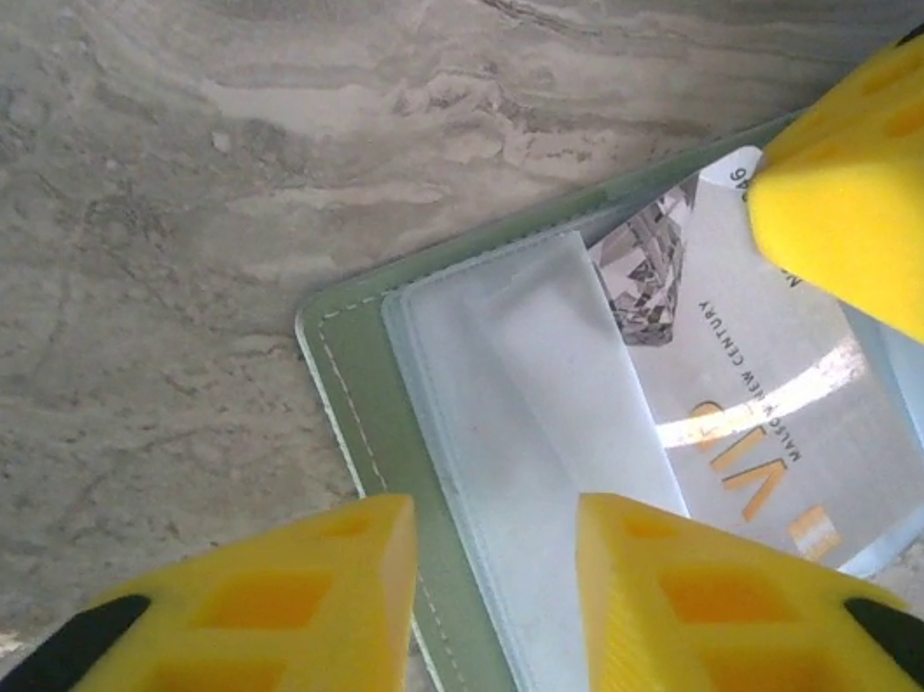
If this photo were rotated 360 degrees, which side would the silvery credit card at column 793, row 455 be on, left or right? right
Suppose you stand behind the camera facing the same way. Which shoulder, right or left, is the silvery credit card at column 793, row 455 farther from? left
